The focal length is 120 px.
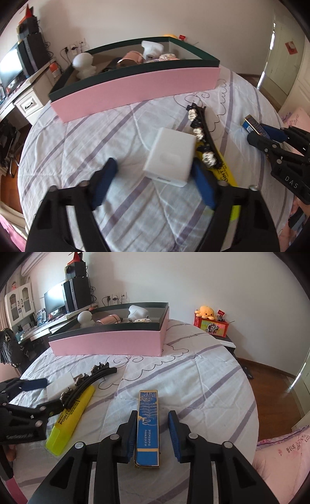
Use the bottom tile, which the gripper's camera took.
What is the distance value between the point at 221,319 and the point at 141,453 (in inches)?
52.20

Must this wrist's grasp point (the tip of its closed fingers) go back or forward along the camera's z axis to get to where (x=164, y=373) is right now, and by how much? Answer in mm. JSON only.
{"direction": "forward", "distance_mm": 33}

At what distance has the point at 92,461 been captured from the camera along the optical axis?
0.06m

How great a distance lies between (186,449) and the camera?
2.69 inches

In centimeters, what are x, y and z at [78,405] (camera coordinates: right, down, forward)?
(-8.8, 2.5, 12.0)

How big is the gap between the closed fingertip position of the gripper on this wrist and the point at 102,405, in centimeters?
6.2

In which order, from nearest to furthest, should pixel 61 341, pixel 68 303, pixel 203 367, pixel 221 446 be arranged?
1. pixel 221 446
2. pixel 203 367
3. pixel 61 341
4. pixel 68 303

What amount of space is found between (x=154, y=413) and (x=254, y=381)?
1639mm

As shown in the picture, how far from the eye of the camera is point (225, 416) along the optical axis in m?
0.11

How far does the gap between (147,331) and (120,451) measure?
15.9 centimetres

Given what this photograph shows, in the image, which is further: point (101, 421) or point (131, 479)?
point (101, 421)

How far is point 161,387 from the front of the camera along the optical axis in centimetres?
14.5

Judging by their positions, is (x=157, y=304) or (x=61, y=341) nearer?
(x=61, y=341)

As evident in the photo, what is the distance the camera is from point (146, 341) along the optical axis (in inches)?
7.04

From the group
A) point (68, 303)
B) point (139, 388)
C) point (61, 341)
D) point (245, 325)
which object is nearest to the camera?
point (139, 388)

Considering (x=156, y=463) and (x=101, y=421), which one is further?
(x=101, y=421)

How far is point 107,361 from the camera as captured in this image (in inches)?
7.54

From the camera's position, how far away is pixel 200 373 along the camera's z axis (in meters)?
0.16

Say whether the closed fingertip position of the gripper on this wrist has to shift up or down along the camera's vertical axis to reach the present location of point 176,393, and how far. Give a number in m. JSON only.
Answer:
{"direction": "up", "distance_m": 0.026}

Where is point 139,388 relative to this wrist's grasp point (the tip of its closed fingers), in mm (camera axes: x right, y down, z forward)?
(-18, -31, 16)

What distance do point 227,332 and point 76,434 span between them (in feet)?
5.08

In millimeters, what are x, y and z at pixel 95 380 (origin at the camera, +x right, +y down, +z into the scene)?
(-77, -5, 147)

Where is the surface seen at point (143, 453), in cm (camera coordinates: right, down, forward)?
(-0.7, 5.2, 7.9)

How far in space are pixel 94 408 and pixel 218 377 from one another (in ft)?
0.55

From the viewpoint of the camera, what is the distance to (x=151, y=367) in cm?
17.3

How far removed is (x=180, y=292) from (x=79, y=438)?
132.1cm

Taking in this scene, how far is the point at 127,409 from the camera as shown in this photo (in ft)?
0.41
